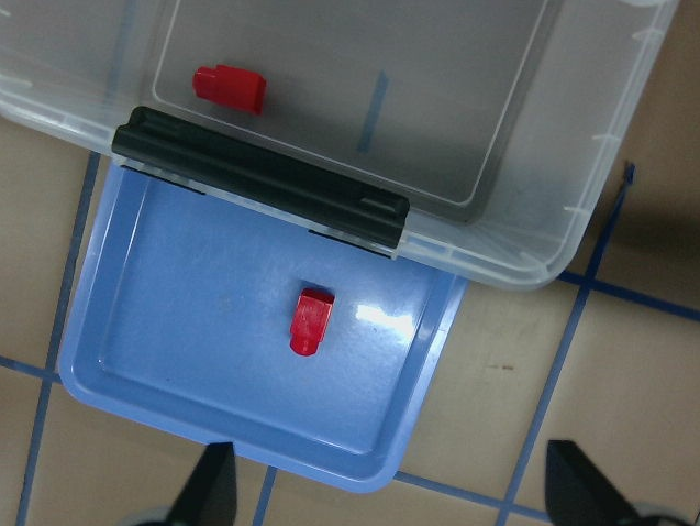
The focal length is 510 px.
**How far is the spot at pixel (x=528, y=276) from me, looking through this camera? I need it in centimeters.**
That's 31.3 centimeters.

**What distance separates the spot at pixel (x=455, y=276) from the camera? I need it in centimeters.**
Its depth is about 45.0 centimeters.

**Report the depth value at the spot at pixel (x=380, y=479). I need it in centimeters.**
The depth is 48.0 centimeters.

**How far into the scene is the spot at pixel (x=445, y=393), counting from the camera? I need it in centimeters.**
It's roughly 49.5 centimeters from the lens.

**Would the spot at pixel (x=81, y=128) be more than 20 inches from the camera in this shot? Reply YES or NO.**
NO

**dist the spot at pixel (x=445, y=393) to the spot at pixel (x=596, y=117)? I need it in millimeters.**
Estimated: 288 millimeters.

